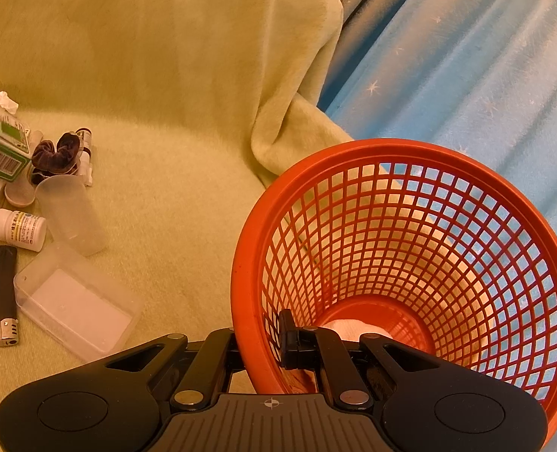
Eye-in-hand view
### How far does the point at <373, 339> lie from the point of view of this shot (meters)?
0.083m

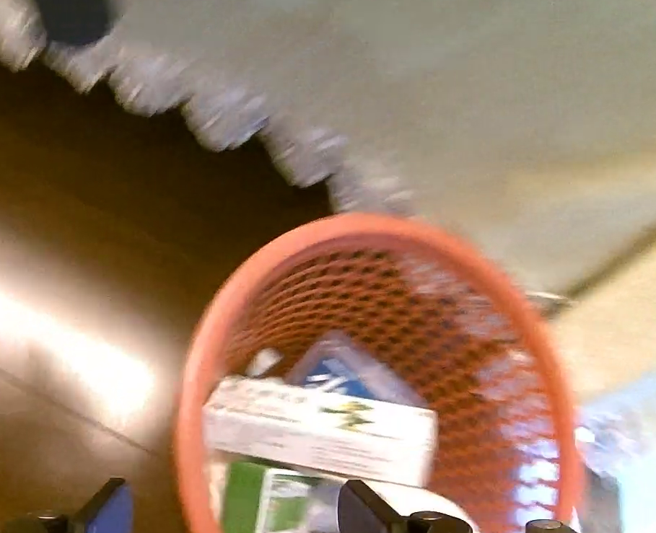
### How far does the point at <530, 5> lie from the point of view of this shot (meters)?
0.186m

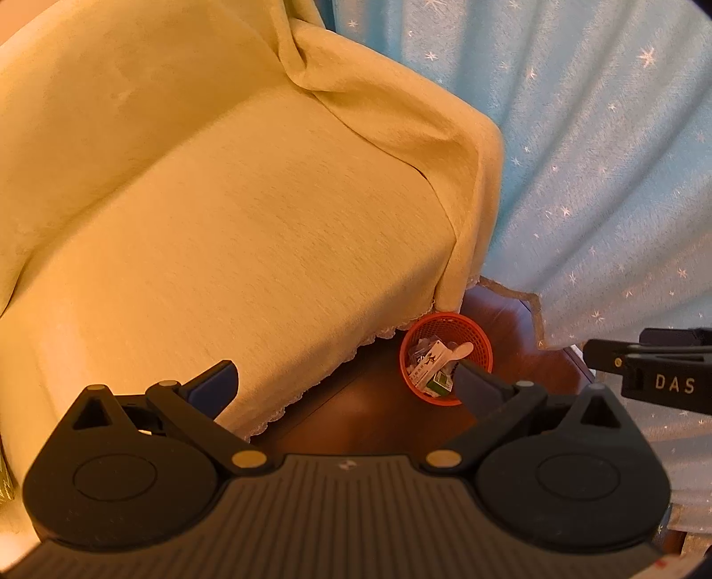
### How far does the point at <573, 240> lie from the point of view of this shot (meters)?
0.552m

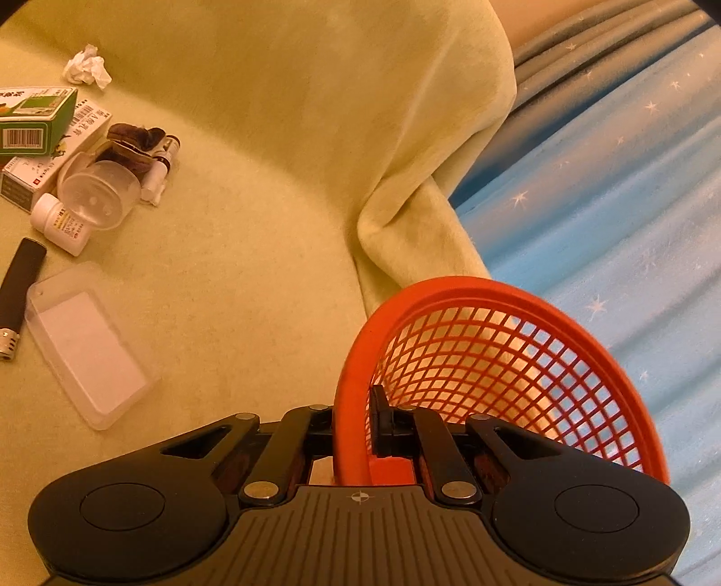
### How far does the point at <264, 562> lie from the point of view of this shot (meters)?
0.038m

